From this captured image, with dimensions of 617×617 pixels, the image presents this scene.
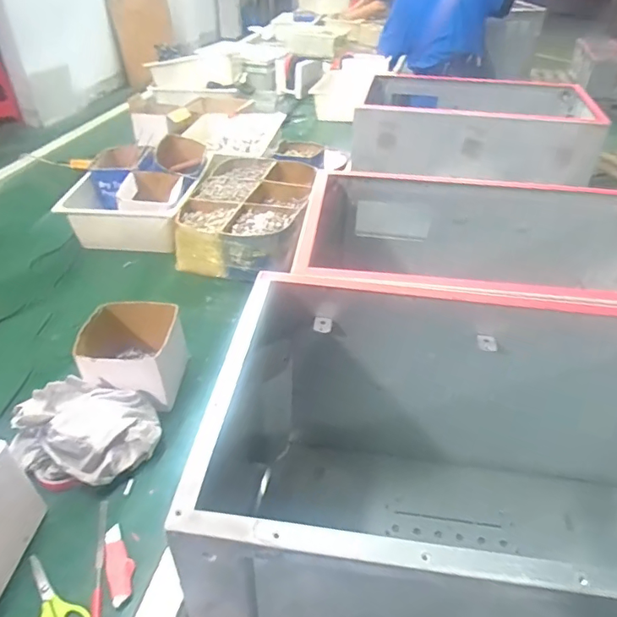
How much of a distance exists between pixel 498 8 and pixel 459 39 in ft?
0.757

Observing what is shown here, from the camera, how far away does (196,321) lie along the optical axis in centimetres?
105.4

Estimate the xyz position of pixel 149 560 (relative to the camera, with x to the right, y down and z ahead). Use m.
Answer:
(-0.195, 0.309, 0.600)

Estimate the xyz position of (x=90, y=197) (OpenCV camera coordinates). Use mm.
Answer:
(-543, -277, 1221)

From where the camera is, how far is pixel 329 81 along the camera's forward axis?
2.057 meters

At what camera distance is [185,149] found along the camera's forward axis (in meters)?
1.292

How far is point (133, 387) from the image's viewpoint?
747 millimetres

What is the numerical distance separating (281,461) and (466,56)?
6.442 feet

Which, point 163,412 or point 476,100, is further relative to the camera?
point 476,100

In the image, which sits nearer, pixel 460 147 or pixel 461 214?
pixel 461 214

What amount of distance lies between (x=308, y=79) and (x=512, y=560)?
224.1 cm

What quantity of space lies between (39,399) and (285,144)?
1035 millimetres

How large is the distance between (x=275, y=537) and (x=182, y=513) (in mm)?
65

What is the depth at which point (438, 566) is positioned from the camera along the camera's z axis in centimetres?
31.0

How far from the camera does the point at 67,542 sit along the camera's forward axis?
62.1 cm

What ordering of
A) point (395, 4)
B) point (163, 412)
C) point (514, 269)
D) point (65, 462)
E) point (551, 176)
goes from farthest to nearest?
point (395, 4)
point (551, 176)
point (514, 269)
point (163, 412)
point (65, 462)

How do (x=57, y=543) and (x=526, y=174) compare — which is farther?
(x=526, y=174)

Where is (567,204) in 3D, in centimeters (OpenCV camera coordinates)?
(42.4, -17.0, 80.1)

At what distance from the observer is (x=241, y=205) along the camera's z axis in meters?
1.105

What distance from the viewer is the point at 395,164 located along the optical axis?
3.743 ft

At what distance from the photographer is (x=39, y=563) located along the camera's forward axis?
60.0 cm

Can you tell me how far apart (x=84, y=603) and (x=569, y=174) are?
1.159m

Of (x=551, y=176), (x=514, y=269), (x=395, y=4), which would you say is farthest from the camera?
(x=395, y=4)
